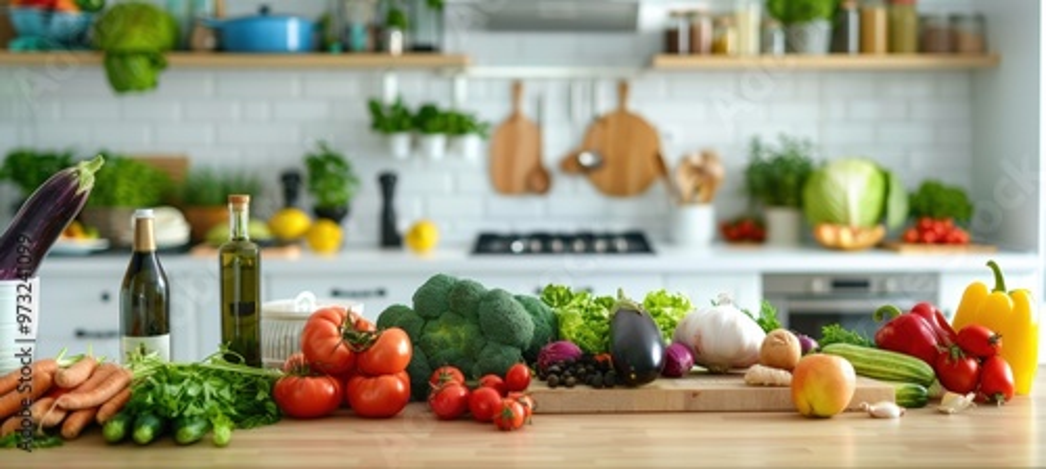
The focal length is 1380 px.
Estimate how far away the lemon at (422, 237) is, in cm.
561.7
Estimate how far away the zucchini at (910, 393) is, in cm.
265.2
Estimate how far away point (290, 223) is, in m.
5.691
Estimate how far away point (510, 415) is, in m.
2.463
